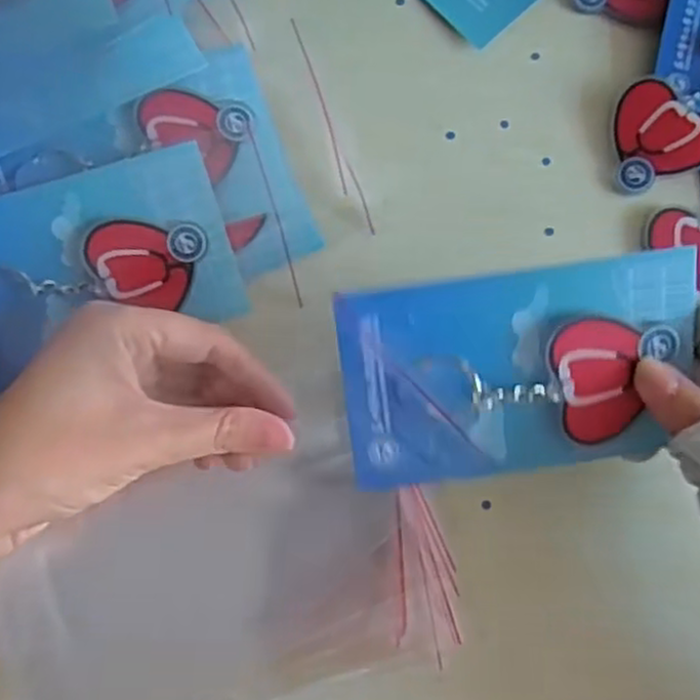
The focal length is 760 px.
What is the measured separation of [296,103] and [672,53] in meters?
0.19

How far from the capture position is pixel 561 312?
0.28 m

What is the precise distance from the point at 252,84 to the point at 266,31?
26 mm

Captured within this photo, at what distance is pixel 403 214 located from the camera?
1.191ft

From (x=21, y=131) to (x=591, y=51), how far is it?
10.91 inches

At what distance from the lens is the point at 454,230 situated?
366mm

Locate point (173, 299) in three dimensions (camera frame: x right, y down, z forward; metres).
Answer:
(-0.079, -0.023, 0.341)

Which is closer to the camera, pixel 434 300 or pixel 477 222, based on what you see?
pixel 434 300

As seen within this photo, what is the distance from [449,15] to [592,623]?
0.30m

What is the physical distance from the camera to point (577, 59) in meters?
0.38

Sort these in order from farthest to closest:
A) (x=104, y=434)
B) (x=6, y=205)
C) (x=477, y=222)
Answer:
(x=477, y=222), (x=6, y=205), (x=104, y=434)

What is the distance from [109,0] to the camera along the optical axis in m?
0.32

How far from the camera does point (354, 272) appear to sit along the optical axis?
35.8cm

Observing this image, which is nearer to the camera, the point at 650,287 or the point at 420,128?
the point at 650,287

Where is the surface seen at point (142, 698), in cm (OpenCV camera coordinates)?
(-9.0, 15.0, 33.3)

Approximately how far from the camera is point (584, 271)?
0.918 feet

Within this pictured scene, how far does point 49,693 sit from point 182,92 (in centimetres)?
26.8

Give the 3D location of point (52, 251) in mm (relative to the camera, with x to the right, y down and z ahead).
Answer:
(-129, -43, 329)

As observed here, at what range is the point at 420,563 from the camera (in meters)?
0.34

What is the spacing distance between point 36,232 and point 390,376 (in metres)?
0.17

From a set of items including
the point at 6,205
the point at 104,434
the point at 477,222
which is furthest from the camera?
the point at 477,222

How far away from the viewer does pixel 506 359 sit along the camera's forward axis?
28.3 cm

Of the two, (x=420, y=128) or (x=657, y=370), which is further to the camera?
(x=420, y=128)
